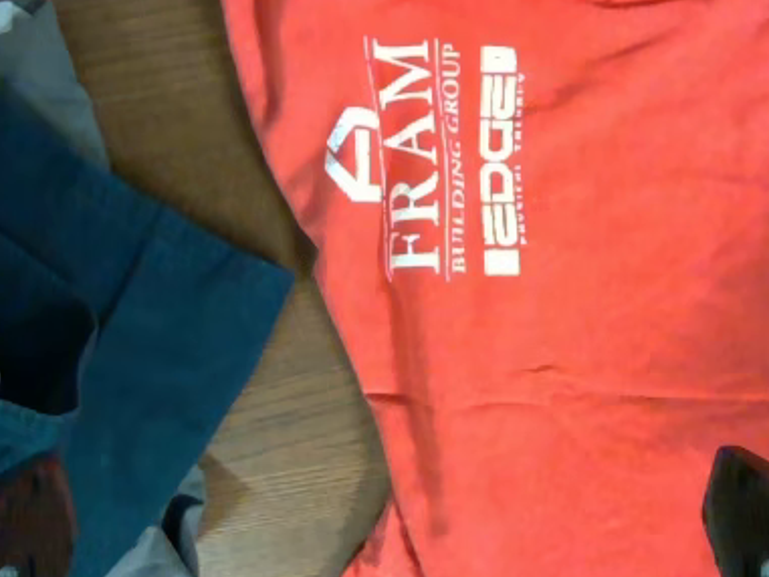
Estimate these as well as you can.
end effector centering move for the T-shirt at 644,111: right 10.9 cm and up 0.3 cm
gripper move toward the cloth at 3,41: left 15.9 cm, up 3.3 cm and forward 20.6 cm
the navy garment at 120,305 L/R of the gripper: left
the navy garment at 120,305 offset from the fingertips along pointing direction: 14.4 cm
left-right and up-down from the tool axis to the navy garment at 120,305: left 10.3 cm and down 5.5 cm
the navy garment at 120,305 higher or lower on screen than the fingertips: higher
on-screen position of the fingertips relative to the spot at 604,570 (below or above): above
